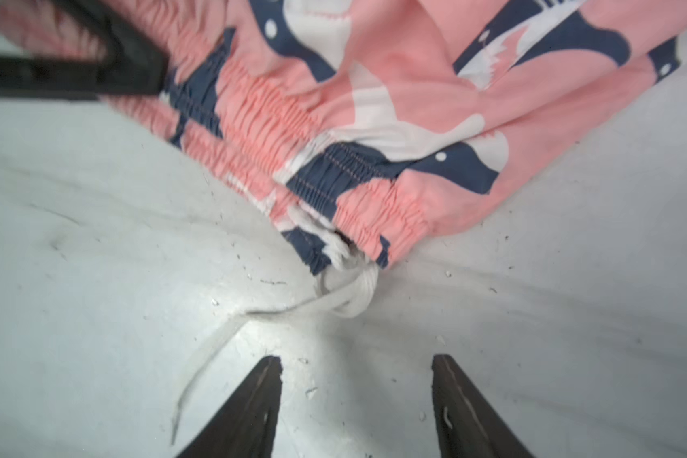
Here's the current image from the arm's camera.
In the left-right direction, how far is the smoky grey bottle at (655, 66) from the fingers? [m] no smoky grey bottle visible
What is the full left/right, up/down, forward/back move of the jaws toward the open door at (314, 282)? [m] no open door in view
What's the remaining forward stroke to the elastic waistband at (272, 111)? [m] 0.054 meters
